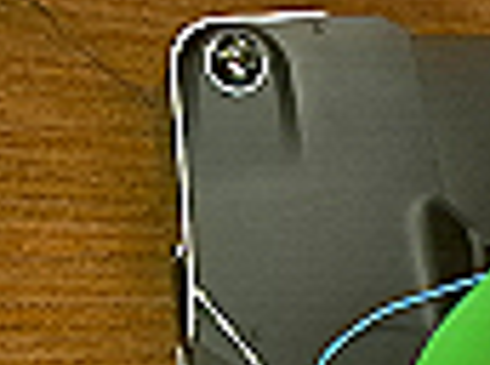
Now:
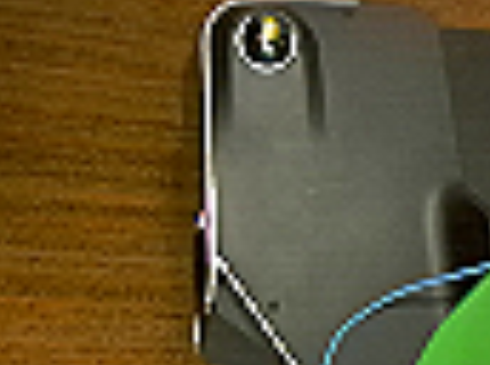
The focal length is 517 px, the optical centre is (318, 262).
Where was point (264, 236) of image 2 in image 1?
[245, 264]
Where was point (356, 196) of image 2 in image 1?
[335, 217]
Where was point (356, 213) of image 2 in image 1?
[336, 234]
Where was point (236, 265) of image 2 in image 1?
[214, 293]
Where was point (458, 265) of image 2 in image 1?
[442, 280]
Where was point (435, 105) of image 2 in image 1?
[411, 118]
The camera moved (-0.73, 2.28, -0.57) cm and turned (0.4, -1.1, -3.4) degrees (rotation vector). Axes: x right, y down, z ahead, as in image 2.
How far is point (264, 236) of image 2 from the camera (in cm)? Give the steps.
Match in image 1: (245, 264)
Lens distortion: small
With the camera's turn undone = (245, 264) rotated by (-0.4, 1.1, 3.4) degrees = (255, 264)
Shift in y = 264 − 236 = 28 px
Pixels from centre = 264 − 262 = 2 px
Depth = (focal length × move down − pixels from centre × move ahead) ÷ shift = (517 × 2.28 − 2 × (-0.57)) ÷ 28 = (1178.76 − (-1.14)) ÷ 28 = 1179.9 ÷ 28 = 42.1 cm
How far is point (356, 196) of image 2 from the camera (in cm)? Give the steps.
Match in image 1: (335, 217)
Lens distortion: small
With the camera's turn undone = (335, 217) rotated by (-0.4, 1.1, 3.4) degrees = (347, 222)
Shift in y = 222 − 196 = 26 px
Pixels from centre = 222 − 262 = -40 px
Depth = (focal length × move down − pixels from centre × move ahead) ÷ shift = (517 × 2.28 − (-40) × (-0.57)) ÷ 26 = (1178.76 − 22.8) ÷ 26 = 1155.96 ÷ 26 = 44.5 cm
